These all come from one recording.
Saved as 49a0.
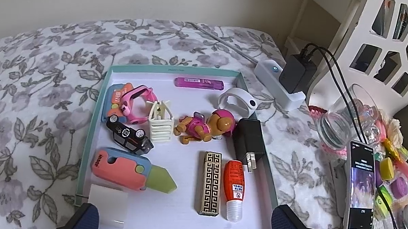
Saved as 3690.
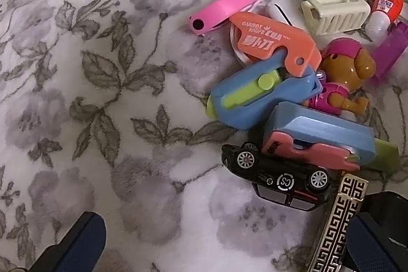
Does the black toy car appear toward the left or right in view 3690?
right
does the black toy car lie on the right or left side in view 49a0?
left
